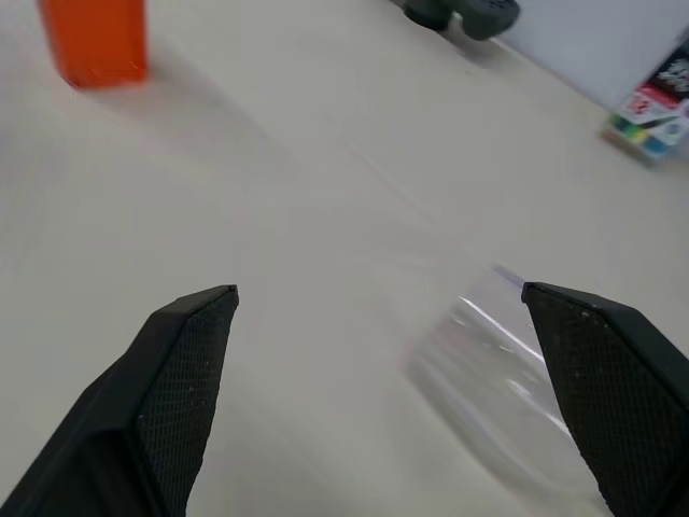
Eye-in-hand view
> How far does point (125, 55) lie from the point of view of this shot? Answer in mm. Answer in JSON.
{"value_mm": 274}
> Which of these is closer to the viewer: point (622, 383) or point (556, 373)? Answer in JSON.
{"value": "point (622, 383)"}
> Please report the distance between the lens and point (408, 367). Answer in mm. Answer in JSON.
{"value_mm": 205}
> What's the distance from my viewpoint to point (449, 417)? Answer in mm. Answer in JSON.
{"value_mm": 194}
